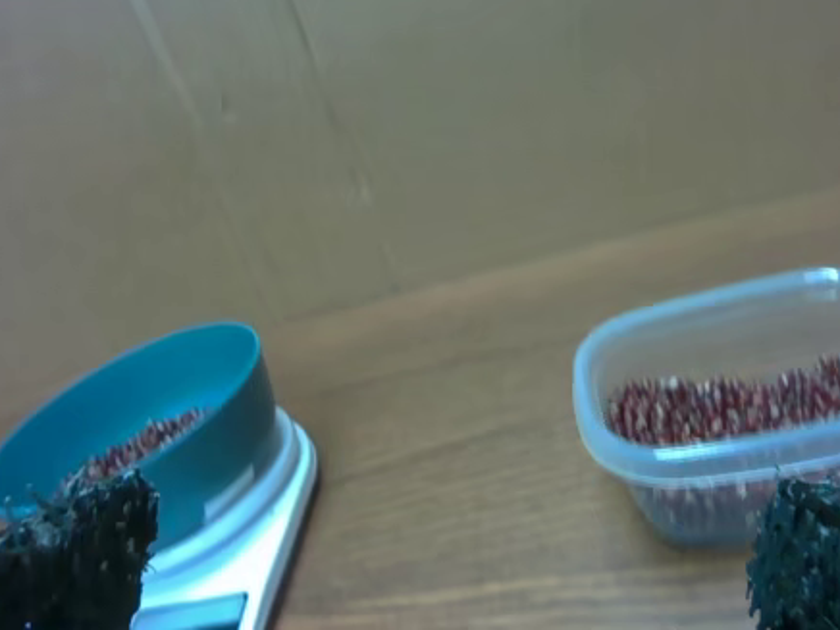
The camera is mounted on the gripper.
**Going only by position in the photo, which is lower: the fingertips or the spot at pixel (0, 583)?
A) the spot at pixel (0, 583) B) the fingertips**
A)

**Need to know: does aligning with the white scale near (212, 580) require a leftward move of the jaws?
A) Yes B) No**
A)

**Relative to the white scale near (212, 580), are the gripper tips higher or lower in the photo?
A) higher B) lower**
A)

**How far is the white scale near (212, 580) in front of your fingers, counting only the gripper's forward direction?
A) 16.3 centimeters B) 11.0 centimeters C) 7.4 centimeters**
A)

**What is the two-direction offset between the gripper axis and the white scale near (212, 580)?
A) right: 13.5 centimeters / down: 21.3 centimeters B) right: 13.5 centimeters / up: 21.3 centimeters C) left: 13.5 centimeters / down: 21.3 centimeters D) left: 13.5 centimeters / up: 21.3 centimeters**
C)

